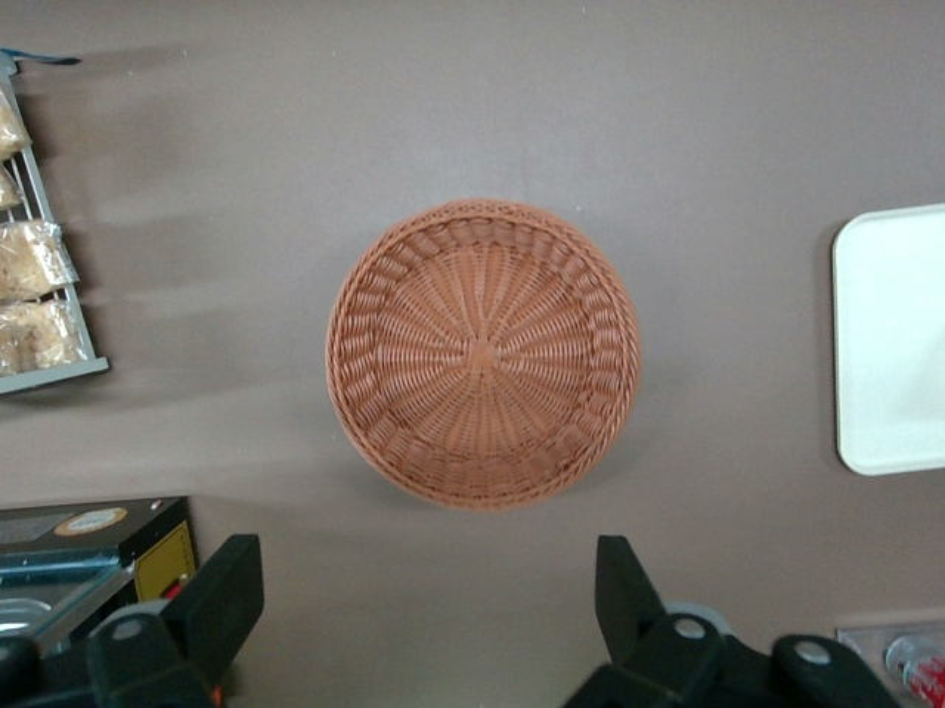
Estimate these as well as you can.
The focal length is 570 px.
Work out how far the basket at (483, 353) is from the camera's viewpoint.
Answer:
56.9 centimeters.
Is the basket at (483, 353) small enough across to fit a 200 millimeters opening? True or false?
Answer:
False.
